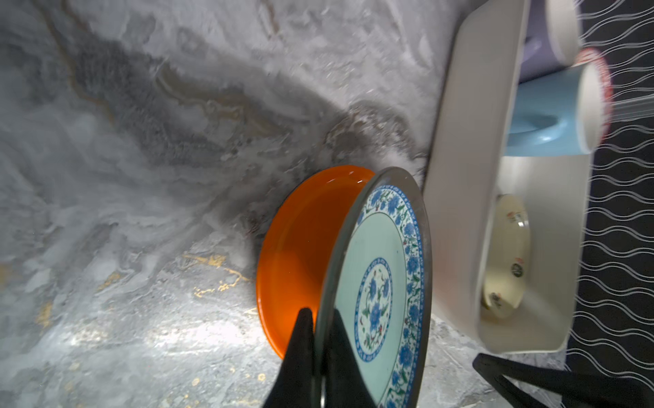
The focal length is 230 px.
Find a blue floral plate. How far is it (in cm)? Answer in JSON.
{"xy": [378, 279], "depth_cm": 14.1}
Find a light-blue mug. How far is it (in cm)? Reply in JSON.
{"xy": [557, 121], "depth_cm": 21.4}
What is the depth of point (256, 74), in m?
0.17
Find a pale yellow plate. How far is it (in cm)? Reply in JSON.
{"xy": [507, 264], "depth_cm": 33.7}
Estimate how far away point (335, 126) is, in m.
0.20
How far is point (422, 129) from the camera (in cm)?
26.0
